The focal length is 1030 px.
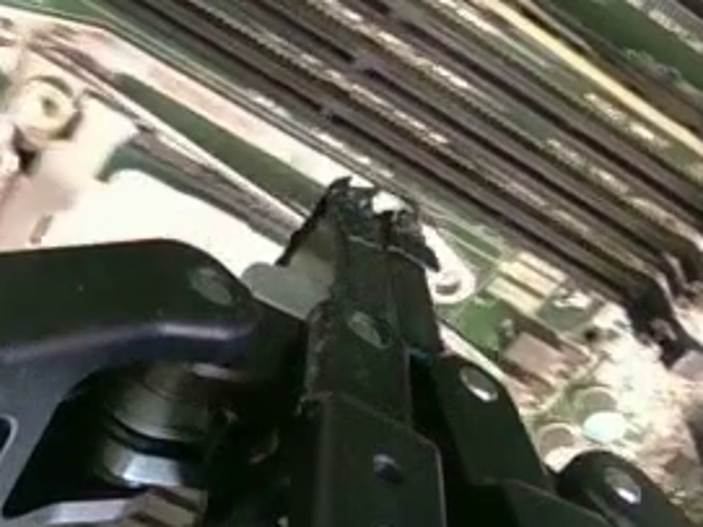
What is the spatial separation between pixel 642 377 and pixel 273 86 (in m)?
0.098

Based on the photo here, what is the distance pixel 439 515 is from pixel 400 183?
0.107 meters

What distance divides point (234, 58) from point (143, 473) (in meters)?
0.089

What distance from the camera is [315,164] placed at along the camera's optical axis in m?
0.186

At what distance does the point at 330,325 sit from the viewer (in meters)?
0.116

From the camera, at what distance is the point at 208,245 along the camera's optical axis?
189 mm

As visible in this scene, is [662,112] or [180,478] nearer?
[180,478]

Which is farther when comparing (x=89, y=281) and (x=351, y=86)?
(x=351, y=86)

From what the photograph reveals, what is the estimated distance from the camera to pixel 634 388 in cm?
21.7

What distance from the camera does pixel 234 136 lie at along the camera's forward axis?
0.182m

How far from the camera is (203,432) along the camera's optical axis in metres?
0.108

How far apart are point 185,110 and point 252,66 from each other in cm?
1.4

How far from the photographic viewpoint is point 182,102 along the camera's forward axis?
0.178 meters

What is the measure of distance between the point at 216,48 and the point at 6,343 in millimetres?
98

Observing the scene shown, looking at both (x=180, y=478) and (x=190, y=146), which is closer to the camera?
(x=180, y=478)

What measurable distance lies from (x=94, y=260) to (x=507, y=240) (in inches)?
4.29

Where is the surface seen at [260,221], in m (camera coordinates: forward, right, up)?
(0.188, -0.017, 0.007)

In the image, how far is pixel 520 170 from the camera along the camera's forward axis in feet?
0.609

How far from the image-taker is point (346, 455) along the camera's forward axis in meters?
0.089

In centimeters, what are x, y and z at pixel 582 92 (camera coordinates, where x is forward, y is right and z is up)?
(17.9, 3.9, 2.9)

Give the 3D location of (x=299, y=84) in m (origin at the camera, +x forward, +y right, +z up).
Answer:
(0.176, -0.009, 0.030)
